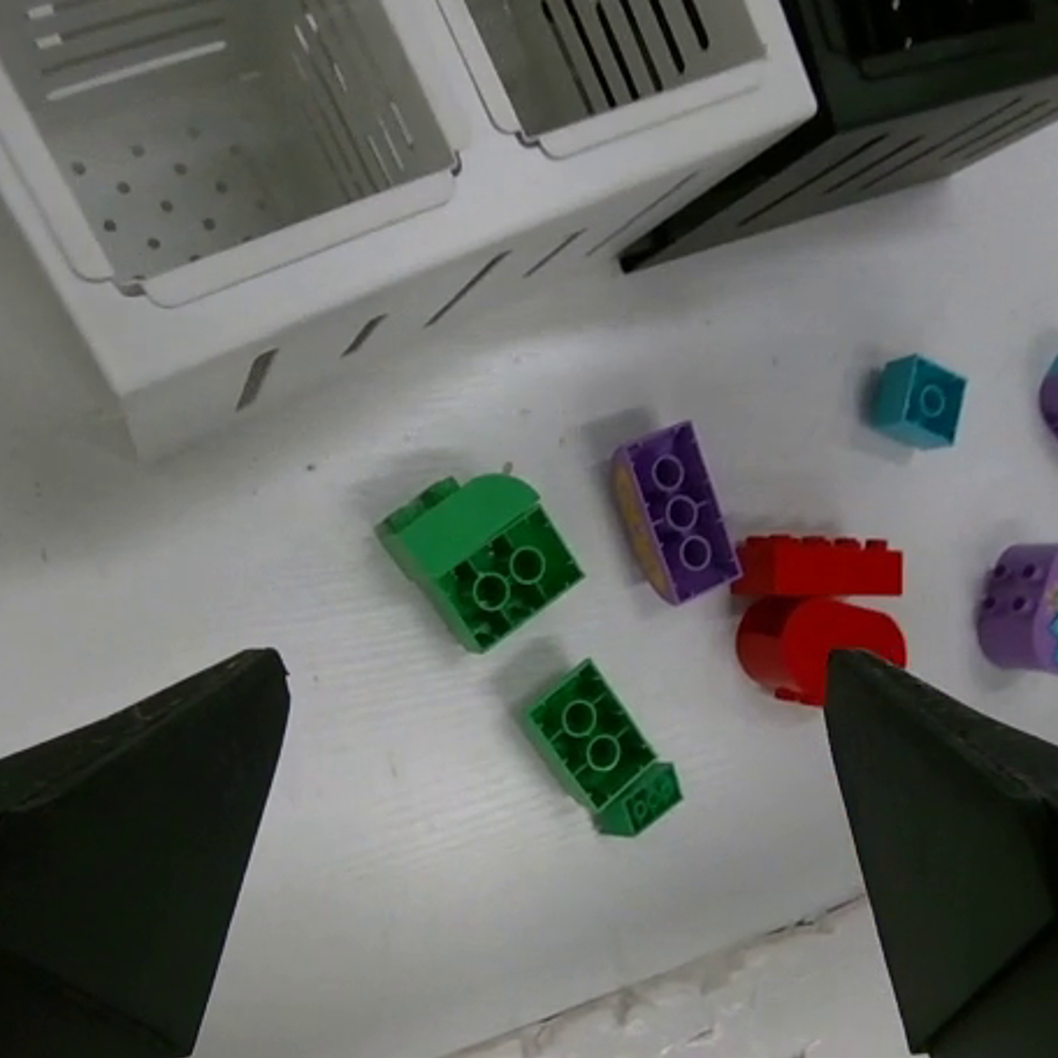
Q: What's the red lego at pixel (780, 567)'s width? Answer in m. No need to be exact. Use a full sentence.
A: Side to side, the width of the red lego at pixel (780, 567) is about 0.02 m.
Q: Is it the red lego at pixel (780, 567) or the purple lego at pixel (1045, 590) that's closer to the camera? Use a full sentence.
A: For the red lego at pixel (780, 567) versus the purple lego at pixel (1045, 590), closer to the camera is the red lego.
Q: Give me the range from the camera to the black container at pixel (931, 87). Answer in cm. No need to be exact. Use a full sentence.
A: The black container at pixel (931, 87) has a depth from the camera of 25 cm.
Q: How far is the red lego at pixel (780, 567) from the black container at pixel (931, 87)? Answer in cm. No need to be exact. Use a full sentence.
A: The estimated distance from the black container at pixel (931, 87) to the red lego at pixel (780, 567) is 17 cm.
